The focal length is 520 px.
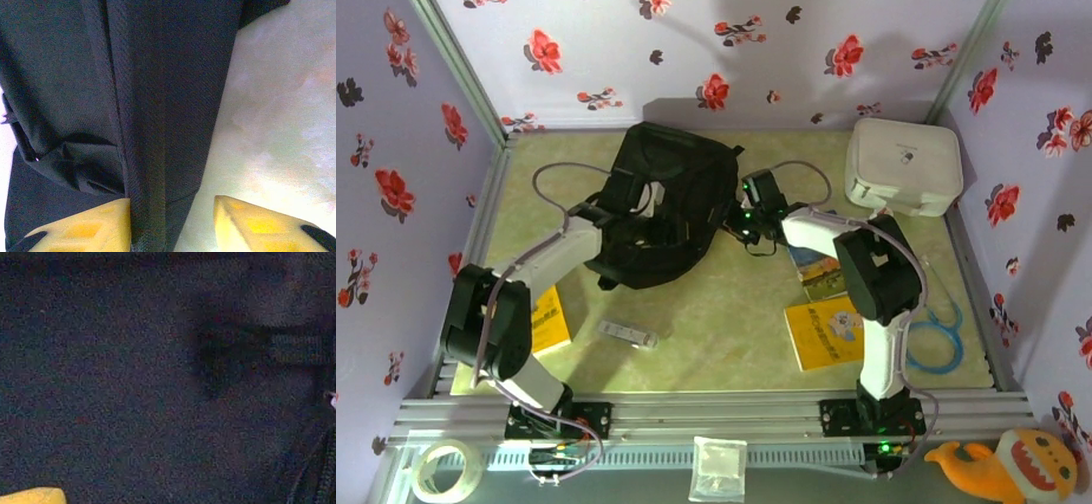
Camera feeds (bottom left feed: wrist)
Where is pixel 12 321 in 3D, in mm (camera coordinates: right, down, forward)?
(-50, -19, 175)

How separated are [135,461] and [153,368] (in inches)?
1.35

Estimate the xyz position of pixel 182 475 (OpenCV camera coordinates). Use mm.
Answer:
(6, 37, 201)

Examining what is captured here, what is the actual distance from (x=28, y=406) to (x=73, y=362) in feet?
0.07

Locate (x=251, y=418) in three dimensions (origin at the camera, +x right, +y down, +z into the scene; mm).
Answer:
(34, 16, 206)

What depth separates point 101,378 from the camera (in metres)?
0.19

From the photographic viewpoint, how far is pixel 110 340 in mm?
184

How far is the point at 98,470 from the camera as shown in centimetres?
19.1

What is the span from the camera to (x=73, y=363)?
0.601 ft

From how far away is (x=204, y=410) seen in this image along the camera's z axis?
199 mm

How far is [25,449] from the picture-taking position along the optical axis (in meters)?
0.18

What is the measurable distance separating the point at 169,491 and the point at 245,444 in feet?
0.11

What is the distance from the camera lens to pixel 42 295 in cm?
17.5

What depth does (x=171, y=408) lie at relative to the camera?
0.20 meters

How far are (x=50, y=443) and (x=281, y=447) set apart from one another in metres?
0.09

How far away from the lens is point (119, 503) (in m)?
0.20

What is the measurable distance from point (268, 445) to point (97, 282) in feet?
0.31
